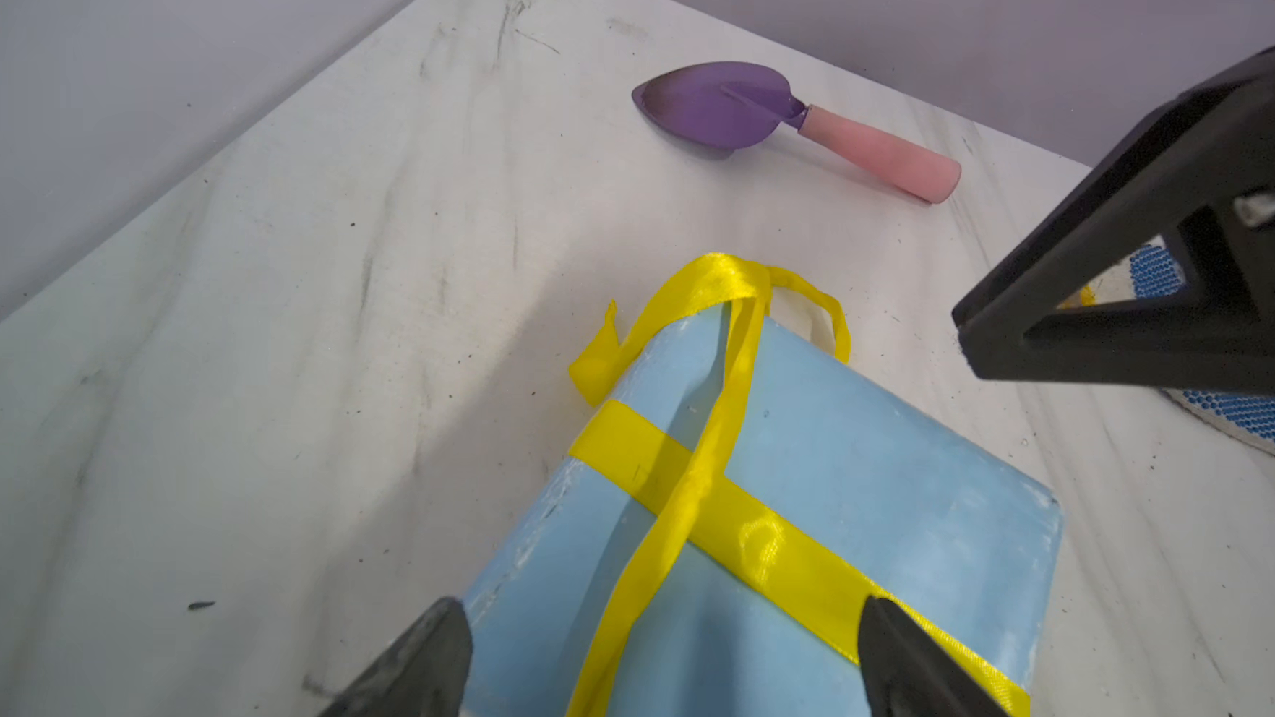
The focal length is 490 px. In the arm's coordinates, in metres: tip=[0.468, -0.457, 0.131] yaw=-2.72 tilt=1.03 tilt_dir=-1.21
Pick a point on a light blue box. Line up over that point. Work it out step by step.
Light blue box: pixel (739, 704)
Going straight down, the gripper lands at: (663, 634)
Offset right in the picture ≈ 0.018 m
Offset up in the picture ≈ -0.014 m
Picture right, in the arm's axes = (cos(yaw), sin(yaw)) = (cos(-2.72), sin(-2.72)) = (-0.912, -0.409)
Picture up, in the arm's axes = (-sin(yaw), cos(yaw)) = (0.409, -0.912)
Move = offset right · picture right + offset up · picture up = 0.018 · (-0.912, -0.409) + (-0.014) · (0.409, -0.912) = (-0.022, 0.005) m
Target = tip + move = (0.468, -0.457) + (-0.022, 0.005) = (0.446, -0.452) m
Length of the move = √((-0.022)² + 0.005²) = 0.023 m
Already lined up (within 0.02 m)? 0.023 ≥ 0.02, so no
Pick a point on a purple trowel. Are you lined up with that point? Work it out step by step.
Purple trowel: pixel (720, 105)
Going straight down, the gripper lands at: (663, 634)
Offset right in the picture ≈ 0.037 m
Offset up in the picture ≈ 0.271 m
Picture right, in the arm's axes = (cos(yaw), sin(yaw)) = (cos(-2.72), sin(-2.72)) = (-0.912, -0.409)
Picture up, in the arm's axes = (-sin(yaw), cos(yaw)) = (0.409, -0.912)
Move = offset right · picture right + offset up · picture up = 0.037 · (-0.912, -0.409) + 0.271 · (0.409, -0.912) = (0.077, -0.262) m
Target = tip + move = (0.468, -0.457) + (0.077, -0.262) = (0.545, -0.719) m
Length of the move = √(0.077² + (-0.262)²) = 0.273 m
Lined up (within 0.02 m)? 0.273 ≥ 0.02, so no
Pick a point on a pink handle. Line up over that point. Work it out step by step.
Pink handle: pixel (894, 159)
Going straight down, the gripper lands at: (663, 634)
Offset right in the picture ≈ 0.145 m
Offset up in the picture ≈ 0.242 m
Picture right, in the arm's axes = (cos(yaw), sin(yaw)) = (cos(-2.72), sin(-2.72)) = (-0.912, -0.409)
Picture up, in the arm's axes = (-sin(yaw), cos(yaw)) = (0.409, -0.912)
Move = offset right · picture right + offset up · picture up = 0.145 · (-0.912, -0.409) + 0.242 · (0.409, -0.912) = (-0.033, -0.280) m
Target = tip + move = (0.468, -0.457) + (-0.033, -0.280) = (0.435, -0.737) m
Length of the move = √((-0.033)² + (-0.280)²) = 0.282 m
Already lined up (within 0.02 m)? 0.282 ≥ 0.02, so no
